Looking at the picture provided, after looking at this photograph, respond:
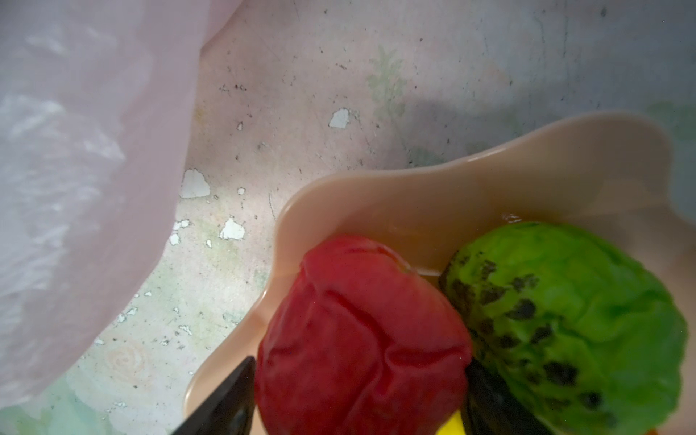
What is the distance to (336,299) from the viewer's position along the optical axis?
0.07 m

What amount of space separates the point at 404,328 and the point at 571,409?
0.179ft

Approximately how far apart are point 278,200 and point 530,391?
0.464ft

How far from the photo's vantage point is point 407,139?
141 millimetres

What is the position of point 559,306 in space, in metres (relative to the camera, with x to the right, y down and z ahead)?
(0.063, 0.023, 0.073)

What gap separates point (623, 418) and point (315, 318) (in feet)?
0.28

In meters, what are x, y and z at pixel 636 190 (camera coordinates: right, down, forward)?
(0.096, -0.010, 0.081)

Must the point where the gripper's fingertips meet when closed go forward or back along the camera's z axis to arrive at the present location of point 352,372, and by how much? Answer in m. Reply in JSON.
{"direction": "back", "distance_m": 0.031}

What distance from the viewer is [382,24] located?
13.2cm

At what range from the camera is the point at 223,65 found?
0.14 meters

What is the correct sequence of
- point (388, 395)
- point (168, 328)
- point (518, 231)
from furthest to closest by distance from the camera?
1. point (168, 328)
2. point (518, 231)
3. point (388, 395)

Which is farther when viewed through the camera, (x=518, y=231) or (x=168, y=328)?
(x=168, y=328)

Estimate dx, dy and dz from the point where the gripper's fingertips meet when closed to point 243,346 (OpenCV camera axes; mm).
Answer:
(-48, 0, 13)

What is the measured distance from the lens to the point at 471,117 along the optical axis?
0.447 feet

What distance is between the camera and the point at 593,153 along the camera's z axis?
77mm

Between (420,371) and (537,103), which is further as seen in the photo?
(537,103)

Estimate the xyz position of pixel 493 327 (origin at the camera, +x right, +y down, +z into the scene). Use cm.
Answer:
(4.8, 3.2, 8.2)

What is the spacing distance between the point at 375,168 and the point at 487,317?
92 mm

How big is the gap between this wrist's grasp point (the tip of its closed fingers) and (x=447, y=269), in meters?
0.05

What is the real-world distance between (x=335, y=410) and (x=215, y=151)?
0.15 meters

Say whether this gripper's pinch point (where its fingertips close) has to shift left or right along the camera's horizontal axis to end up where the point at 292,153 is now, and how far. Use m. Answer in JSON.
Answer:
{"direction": "left", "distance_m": 0.035}

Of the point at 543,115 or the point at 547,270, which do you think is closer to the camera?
the point at 547,270

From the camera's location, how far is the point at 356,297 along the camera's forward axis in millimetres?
68

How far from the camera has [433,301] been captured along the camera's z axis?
73 millimetres

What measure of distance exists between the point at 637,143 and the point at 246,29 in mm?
177

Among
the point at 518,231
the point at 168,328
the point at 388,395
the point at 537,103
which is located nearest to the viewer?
the point at 388,395

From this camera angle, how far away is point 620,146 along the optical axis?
2.91 inches
